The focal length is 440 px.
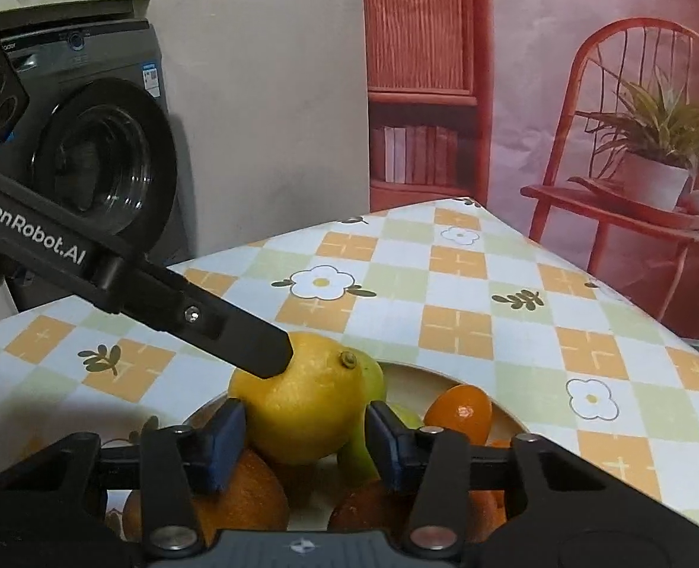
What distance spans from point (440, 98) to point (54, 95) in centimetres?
77.6

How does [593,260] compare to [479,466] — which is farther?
[593,260]

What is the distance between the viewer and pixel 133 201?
3.454ft

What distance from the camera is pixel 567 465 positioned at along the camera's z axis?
2.97 inches

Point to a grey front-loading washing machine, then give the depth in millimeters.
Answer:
[98,154], 1008 millimeters

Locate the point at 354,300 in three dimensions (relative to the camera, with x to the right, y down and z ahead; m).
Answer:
(0.004, 0.013, 0.354)

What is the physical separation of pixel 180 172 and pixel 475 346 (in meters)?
1.17

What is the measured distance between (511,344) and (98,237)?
285mm

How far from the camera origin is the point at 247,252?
0.43 m

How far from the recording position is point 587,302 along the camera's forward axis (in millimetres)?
358

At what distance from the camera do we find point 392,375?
24.6 centimetres

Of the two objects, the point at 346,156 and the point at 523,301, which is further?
the point at 346,156

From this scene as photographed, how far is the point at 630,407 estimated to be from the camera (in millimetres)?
248

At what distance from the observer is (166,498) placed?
0.205 ft

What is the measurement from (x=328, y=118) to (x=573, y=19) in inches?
25.68

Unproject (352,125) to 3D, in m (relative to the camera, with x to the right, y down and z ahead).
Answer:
(0.013, -0.387, 1.041)

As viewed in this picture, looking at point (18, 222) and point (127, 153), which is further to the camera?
point (127, 153)

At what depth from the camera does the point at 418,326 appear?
1.069 ft
